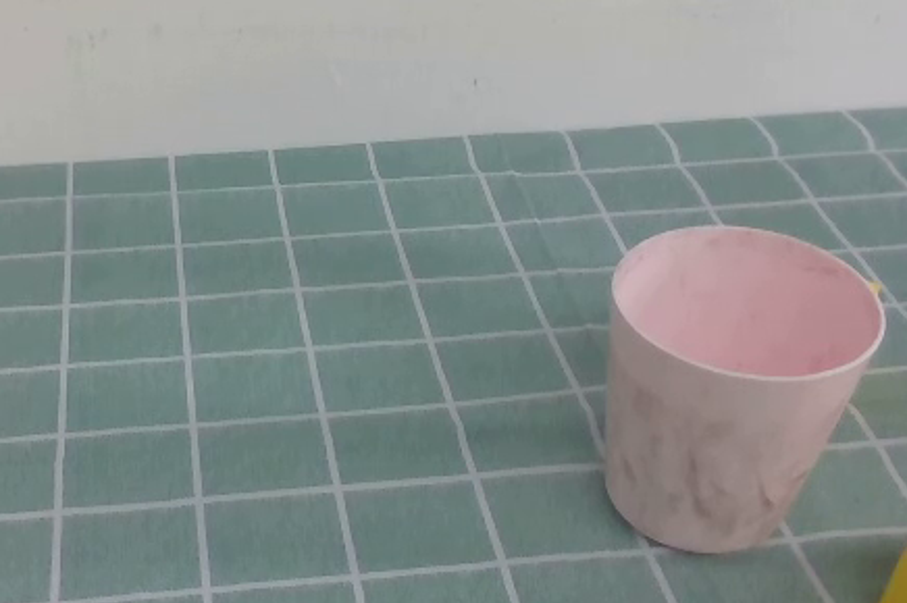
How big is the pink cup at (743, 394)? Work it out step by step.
True span ≈ 10.5 cm
Edges: (736, 550), (752, 230)
Span in the image = √((752 − 736)² + (550 − 230)²) = 320 px
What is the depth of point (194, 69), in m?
0.61
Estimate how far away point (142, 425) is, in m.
0.47
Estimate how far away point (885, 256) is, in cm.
56.2
